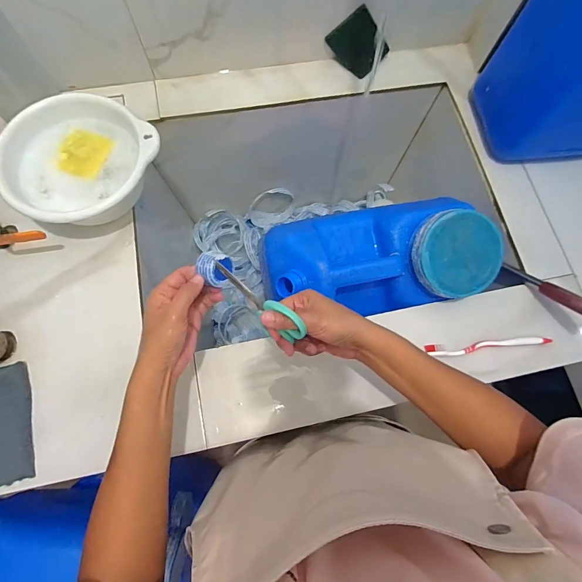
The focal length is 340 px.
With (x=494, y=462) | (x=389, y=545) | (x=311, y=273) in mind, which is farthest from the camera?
(x=311, y=273)

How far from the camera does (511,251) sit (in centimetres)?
56.4

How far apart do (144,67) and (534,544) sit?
77.1 centimetres

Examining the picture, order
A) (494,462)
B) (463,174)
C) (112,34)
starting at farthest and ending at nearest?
(463,174) > (112,34) > (494,462)

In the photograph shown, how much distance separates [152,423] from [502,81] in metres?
0.69

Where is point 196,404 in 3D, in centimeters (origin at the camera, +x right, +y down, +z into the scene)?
(-13.0, 15.5, 47.1)

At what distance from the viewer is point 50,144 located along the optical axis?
52.2cm

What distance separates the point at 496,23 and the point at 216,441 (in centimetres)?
81.1

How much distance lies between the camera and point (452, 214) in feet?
1.50

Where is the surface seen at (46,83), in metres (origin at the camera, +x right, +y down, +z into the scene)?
(-0.374, -0.317, 0.526)

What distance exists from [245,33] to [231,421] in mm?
611

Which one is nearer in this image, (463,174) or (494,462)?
(494,462)

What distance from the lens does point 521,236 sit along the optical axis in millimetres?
610

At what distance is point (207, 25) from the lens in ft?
1.80

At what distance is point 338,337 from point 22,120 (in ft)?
1.83

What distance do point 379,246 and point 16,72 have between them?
1.909ft

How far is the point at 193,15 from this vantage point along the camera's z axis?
53.1 cm

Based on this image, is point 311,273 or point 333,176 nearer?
point 311,273

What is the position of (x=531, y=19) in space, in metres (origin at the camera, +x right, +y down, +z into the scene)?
(0.334, -0.377, 0.478)

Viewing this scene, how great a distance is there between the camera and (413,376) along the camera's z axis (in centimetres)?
35.3

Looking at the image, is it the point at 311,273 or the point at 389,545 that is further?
the point at 311,273

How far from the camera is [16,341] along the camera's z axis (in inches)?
19.08

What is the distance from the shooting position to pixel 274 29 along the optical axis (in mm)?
568
